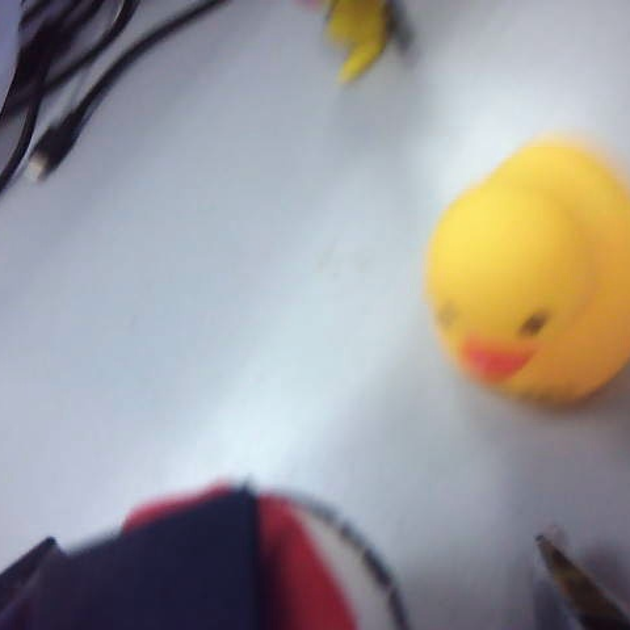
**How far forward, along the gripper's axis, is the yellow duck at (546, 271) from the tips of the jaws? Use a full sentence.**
The fingertips would draw level with the yellow duck at (546, 271) after a forward move of 2 cm.

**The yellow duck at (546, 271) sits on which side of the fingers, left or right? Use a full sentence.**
To line up with the yellow duck at (546, 271), the gripper must shift right.

